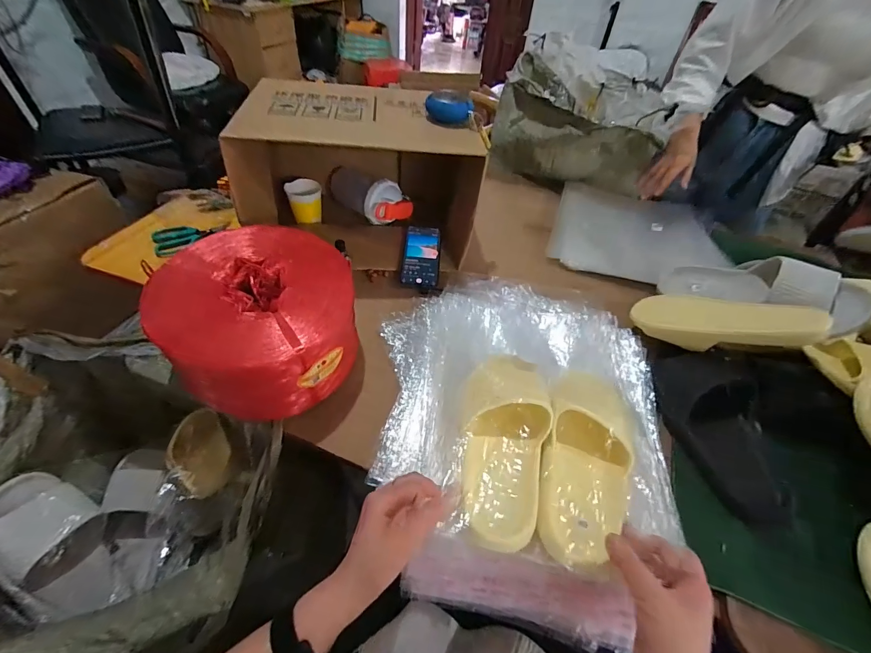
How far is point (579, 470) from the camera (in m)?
0.422
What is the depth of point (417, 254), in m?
0.749
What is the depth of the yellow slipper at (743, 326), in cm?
58.8
